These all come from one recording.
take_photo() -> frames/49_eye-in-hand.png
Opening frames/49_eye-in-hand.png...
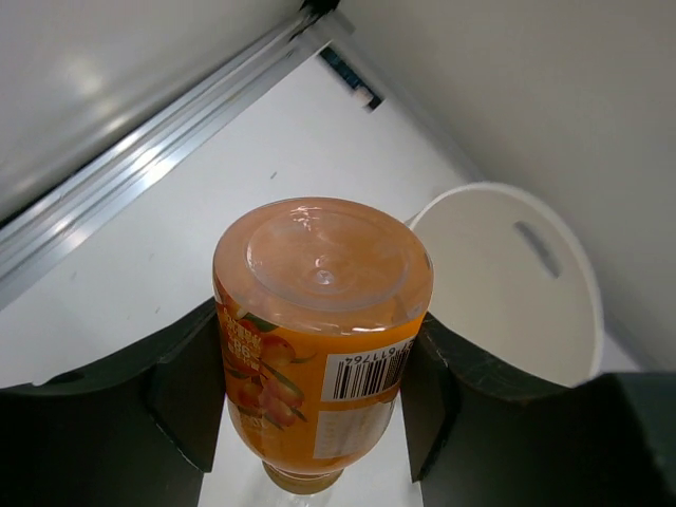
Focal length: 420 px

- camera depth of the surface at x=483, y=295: 0.424m
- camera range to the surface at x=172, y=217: 0.471m
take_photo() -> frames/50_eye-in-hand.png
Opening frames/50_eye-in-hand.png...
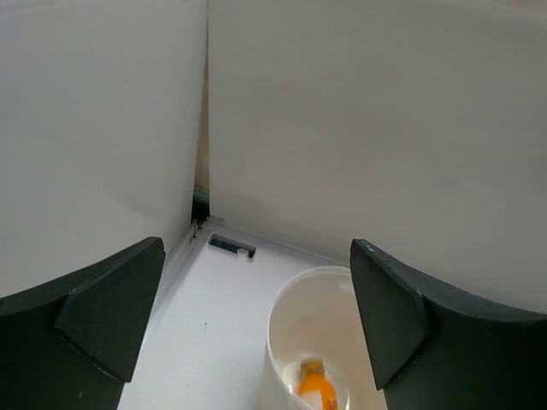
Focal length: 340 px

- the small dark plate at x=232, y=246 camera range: 0.756m
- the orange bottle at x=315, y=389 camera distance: 0.512m
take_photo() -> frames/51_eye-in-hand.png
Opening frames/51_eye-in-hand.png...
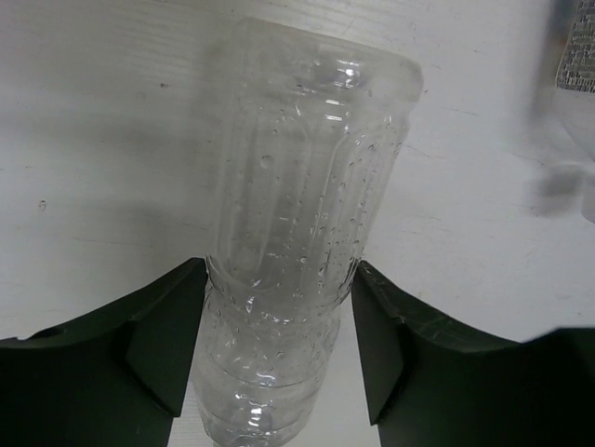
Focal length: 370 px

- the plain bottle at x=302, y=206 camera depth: 0.159m
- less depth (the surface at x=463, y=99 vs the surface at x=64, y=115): The surface at x=64, y=115
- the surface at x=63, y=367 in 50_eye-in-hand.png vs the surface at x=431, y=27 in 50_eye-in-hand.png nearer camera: The surface at x=63, y=367 in 50_eye-in-hand.png
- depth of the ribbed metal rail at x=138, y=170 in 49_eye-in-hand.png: 0.477m
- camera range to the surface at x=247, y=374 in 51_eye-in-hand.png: 0.176m
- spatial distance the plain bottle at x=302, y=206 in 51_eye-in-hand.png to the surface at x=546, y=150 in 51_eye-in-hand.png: 0.131m
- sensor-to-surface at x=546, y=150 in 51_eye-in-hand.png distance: 0.183m
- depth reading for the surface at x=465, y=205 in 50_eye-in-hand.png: 0.585m
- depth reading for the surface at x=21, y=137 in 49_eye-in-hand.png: 0.354m
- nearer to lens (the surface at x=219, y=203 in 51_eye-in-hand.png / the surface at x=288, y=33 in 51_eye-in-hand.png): The surface at x=288, y=33 in 51_eye-in-hand.png
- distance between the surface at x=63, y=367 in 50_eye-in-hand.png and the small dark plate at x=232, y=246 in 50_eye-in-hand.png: 0.678m
